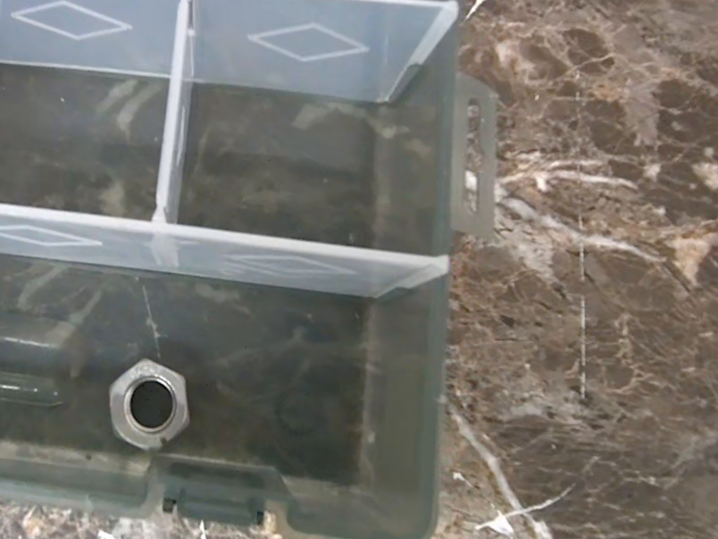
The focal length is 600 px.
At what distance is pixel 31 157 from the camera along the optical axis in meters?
0.189

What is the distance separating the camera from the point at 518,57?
0.792 ft

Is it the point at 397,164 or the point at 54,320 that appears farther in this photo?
the point at 397,164

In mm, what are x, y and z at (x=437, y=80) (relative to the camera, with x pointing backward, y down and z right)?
(-182, -50, 19)

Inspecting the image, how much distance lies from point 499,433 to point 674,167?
0.109 meters

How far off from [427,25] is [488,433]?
0.395ft

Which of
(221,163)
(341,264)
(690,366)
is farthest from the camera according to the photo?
(690,366)

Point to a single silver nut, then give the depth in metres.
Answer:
(148, 401), 0.183 metres

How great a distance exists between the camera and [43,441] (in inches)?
6.88

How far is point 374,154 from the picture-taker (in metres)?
0.219

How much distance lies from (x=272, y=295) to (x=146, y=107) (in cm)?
7.7

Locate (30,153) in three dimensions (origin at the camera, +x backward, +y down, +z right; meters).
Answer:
(-0.189, -0.038, -0.113)

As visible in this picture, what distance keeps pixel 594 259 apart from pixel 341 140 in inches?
3.69

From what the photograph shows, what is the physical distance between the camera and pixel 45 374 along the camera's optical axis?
0.179m

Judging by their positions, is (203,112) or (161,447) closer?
(161,447)

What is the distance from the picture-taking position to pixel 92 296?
7.37 inches

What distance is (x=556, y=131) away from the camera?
0.239 meters

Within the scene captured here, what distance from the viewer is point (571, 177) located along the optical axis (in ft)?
0.779
